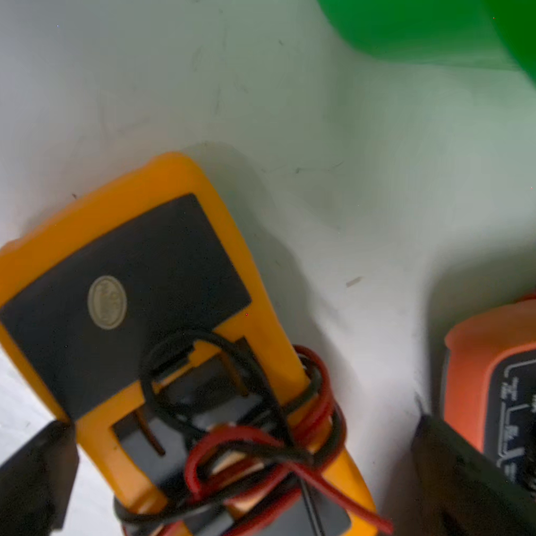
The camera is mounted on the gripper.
<question>Are my fingertips within 10 cm of the yellow multimeter at (128, 294)? Yes or no?</question>
<answer>Yes.</answer>
